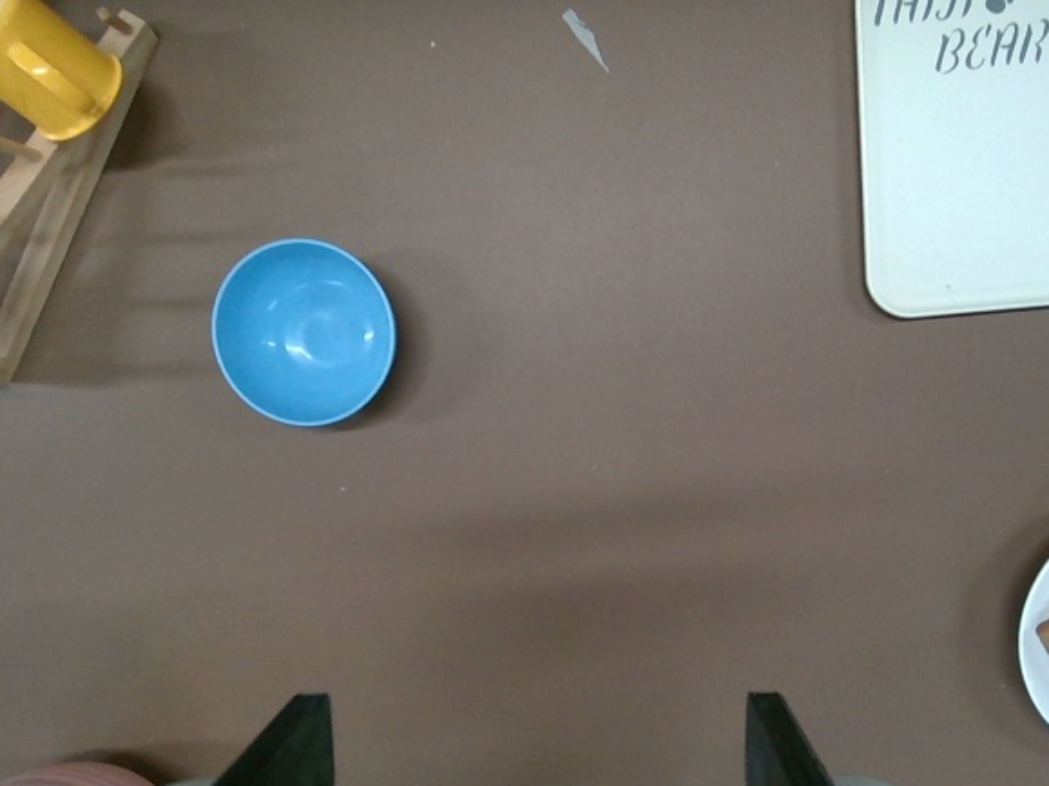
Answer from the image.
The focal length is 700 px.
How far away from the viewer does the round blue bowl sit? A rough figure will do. 21 inches.
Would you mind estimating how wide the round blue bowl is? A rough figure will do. 5 inches.
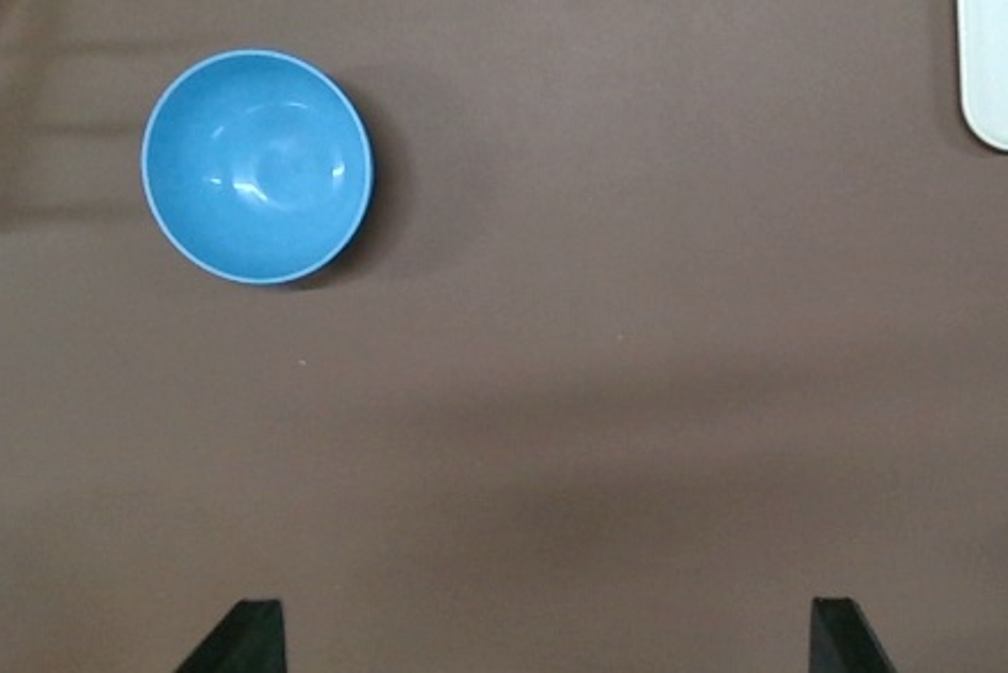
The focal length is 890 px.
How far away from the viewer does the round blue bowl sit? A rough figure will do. 22 inches.
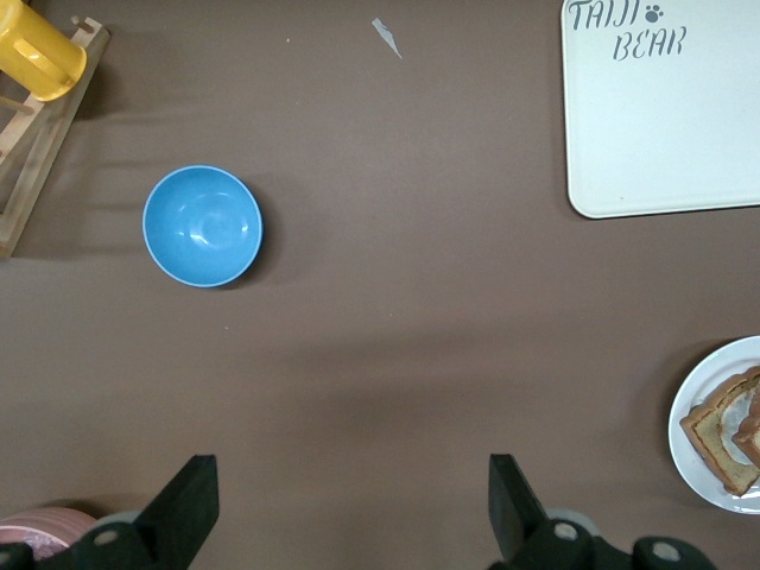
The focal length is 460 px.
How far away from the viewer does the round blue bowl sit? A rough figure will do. 21 inches.
